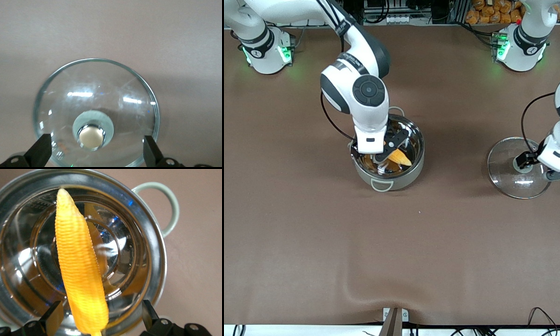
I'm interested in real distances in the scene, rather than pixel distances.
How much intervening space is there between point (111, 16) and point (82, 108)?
175 millimetres

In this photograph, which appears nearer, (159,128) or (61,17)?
(61,17)

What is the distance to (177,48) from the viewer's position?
0.927 ft

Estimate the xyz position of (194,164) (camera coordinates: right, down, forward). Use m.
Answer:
(0.169, 0.164, 0.317)

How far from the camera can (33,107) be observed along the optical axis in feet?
0.984

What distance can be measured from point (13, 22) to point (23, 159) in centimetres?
26.2

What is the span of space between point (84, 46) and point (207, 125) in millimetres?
278

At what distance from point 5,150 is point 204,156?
406 millimetres

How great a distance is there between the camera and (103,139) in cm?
25.0

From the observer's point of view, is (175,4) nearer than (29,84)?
Yes

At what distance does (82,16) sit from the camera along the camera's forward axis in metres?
0.275

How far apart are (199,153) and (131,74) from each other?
8.25 inches

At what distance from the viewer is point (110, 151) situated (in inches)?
12.34

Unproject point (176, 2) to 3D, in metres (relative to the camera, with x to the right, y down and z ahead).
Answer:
(0.113, -0.139, 0.271)

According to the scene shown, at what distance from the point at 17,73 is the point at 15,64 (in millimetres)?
17

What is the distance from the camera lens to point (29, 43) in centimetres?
28.1

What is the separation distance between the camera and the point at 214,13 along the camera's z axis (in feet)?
0.896

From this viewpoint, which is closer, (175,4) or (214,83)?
(175,4)

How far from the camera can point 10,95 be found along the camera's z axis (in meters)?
0.297

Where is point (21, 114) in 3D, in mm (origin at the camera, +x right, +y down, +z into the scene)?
(-175, 60, 303)

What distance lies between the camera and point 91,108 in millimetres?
300
